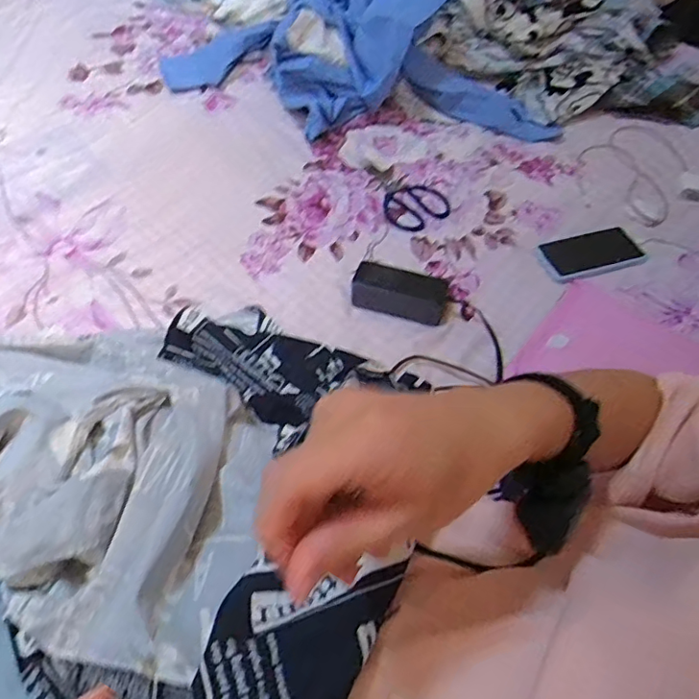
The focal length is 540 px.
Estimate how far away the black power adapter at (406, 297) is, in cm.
76.9
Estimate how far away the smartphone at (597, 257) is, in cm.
85.1
